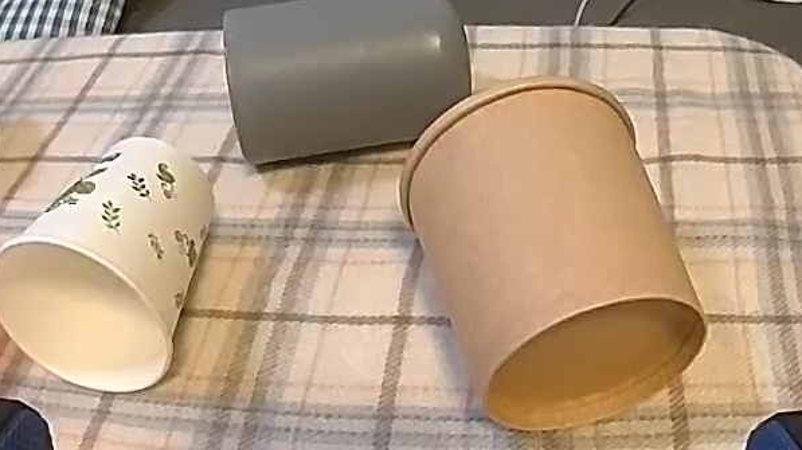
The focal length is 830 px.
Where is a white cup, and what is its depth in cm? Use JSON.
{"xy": [137, 222], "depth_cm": 27.7}
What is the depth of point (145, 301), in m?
0.26
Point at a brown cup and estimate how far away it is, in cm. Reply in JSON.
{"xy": [533, 210], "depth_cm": 24.1}
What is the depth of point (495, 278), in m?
0.24
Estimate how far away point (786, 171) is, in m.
0.35
